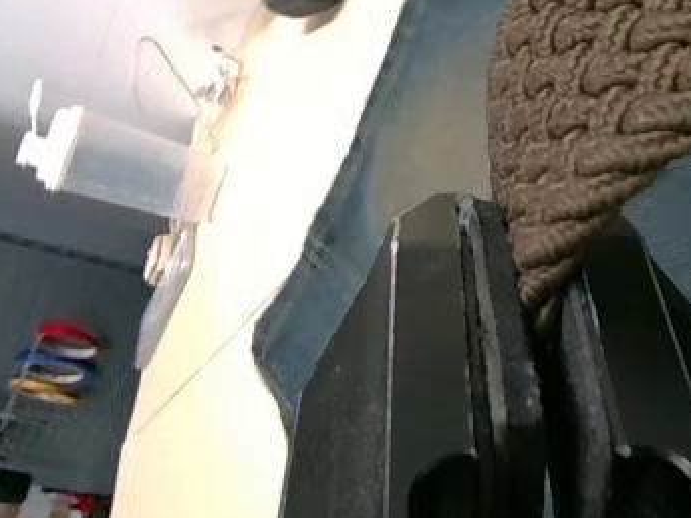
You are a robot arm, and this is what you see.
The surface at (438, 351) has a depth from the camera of 2.5 inches.
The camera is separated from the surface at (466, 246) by 2.9 inches.
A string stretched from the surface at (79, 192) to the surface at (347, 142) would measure 16.1 inches.
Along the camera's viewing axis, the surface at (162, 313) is 30.4 inches out.
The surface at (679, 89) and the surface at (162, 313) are 29.1 inches apart.
